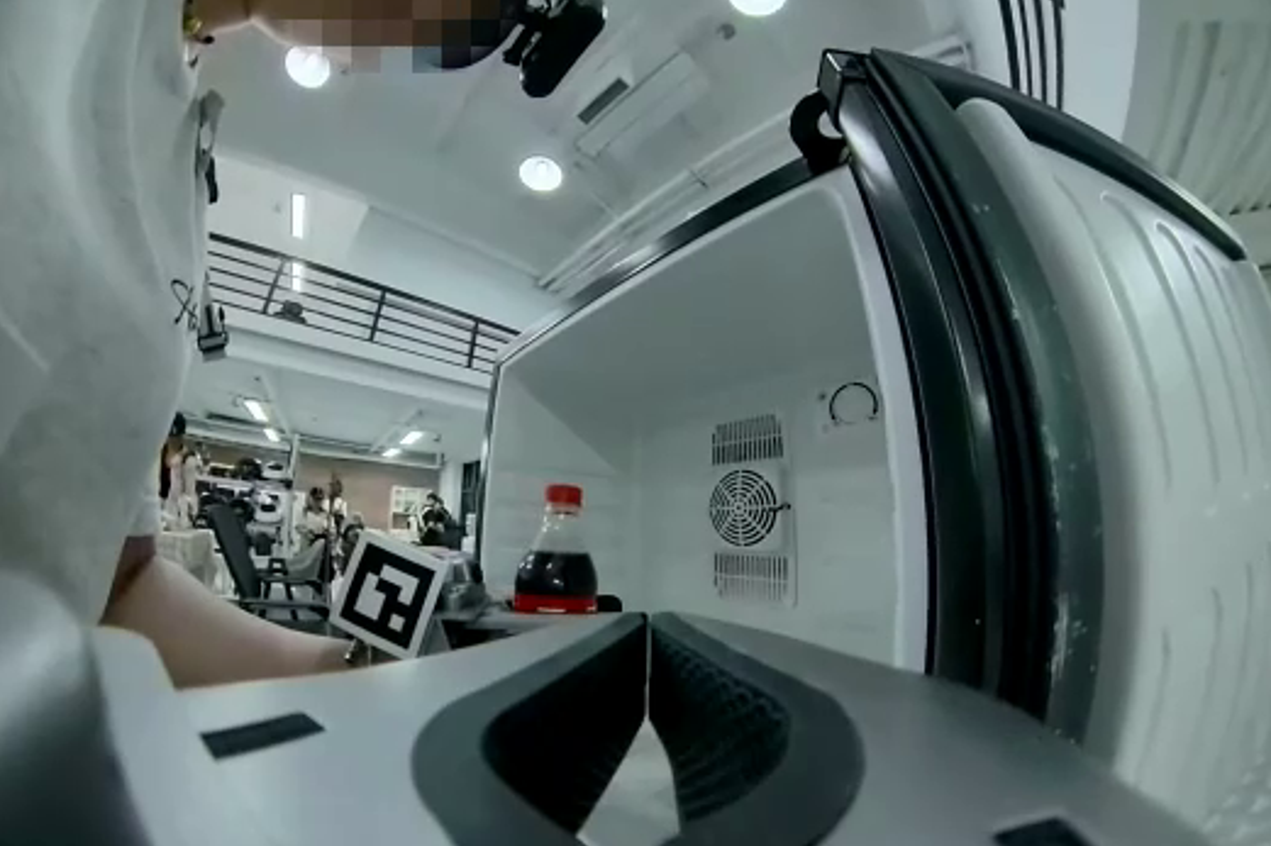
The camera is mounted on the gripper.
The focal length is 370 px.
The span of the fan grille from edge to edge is 7.4 cm.
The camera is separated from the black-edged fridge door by 7.6 cm.
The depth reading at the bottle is 24.8 cm.
